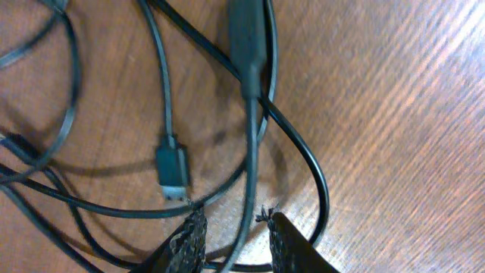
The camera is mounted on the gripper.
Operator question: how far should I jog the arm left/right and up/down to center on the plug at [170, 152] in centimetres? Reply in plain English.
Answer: The sideways and vertical offset from the gripper's axis to the plug at [170, 152] is 2.9 centimeters to the left and 2.2 centimeters up.
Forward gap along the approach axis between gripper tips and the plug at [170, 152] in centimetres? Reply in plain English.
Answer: In the pointing direction, the distance still to close between the jaws and the plug at [170, 152] is 1.7 centimeters.
